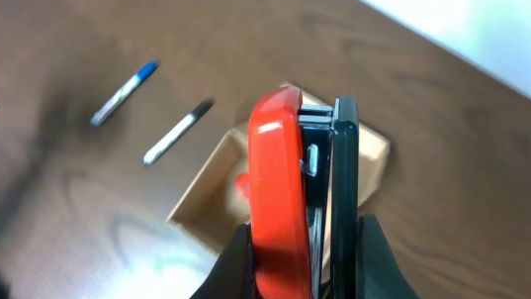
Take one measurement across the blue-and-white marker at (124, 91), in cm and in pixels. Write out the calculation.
Actual size ≈ 14.7 cm
Edges: (92, 124), (155, 61)
Apparent size = sqrt((155 - 92)^2 + (124 - 61)^2) = 89 px
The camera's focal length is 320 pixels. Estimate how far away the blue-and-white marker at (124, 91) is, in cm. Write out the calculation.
Depth = focal length * actual size / apparent size = 320 * 14.7 / 89 = 52.9 cm
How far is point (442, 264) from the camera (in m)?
0.465
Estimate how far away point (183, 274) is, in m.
0.460
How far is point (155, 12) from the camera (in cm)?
60.1
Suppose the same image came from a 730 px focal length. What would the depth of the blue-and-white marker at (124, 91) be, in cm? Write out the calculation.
Depth = focal length * actual size / apparent size = 730 * 14.7 / 89 = 120.6 cm
